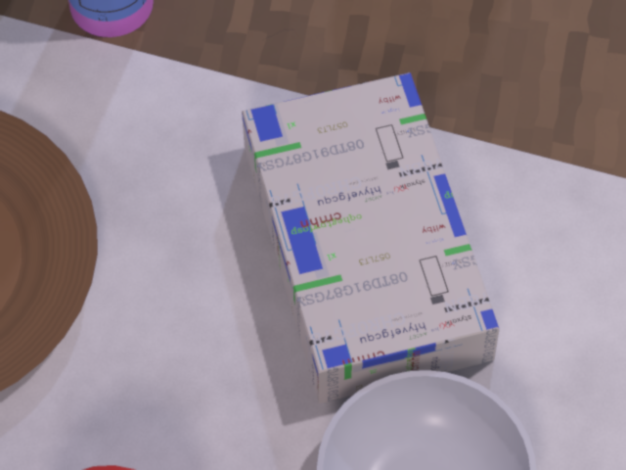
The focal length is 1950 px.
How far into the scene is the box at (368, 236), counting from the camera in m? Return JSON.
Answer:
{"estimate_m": 0.987}
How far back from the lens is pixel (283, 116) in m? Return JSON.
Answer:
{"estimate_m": 1.023}
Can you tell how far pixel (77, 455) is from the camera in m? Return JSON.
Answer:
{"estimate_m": 0.970}
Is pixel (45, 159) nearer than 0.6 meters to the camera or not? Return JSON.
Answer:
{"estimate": false}
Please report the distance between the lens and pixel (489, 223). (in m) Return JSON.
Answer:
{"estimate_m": 1.033}
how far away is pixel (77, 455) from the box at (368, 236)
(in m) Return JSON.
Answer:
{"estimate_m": 0.183}
